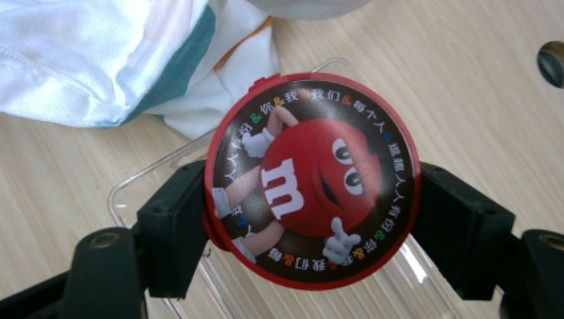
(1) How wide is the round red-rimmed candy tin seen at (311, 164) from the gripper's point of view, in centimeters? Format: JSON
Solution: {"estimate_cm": 5.7}
